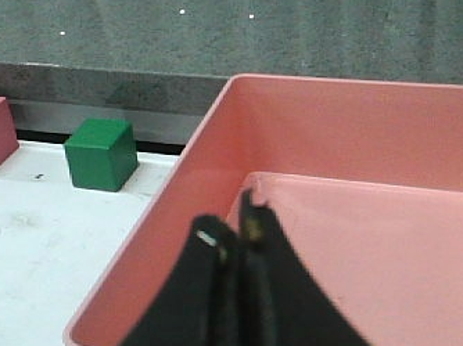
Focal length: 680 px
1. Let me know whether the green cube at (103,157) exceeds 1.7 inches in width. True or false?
True
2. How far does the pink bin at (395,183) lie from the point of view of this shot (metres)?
Approximately 0.605 metres.
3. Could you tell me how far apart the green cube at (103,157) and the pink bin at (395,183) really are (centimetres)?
approx 26.4 centimetres
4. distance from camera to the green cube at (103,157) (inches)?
Estimated at 24.6 inches.
